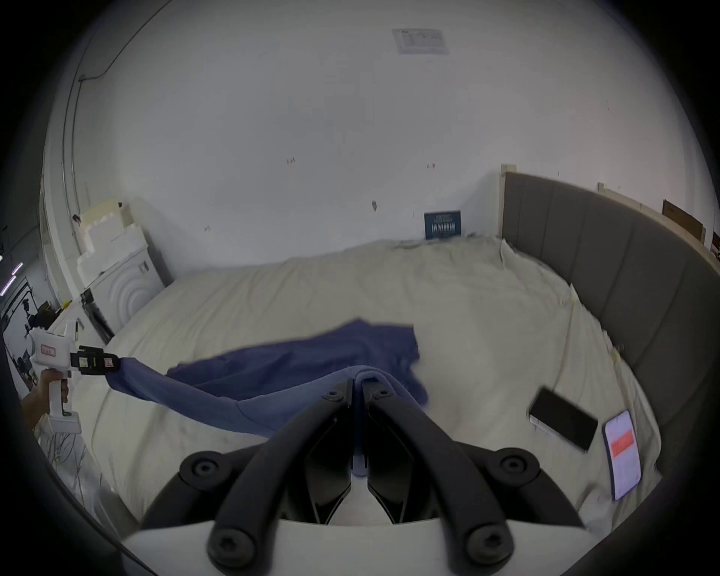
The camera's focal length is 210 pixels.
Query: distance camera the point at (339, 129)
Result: 74.5 centimeters
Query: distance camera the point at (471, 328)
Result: 41.8 centimeters
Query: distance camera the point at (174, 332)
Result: 59.5 centimeters
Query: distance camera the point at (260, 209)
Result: 95.8 centimeters
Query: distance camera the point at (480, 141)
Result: 69.8 centimeters
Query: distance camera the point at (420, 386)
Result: 33.0 centimeters
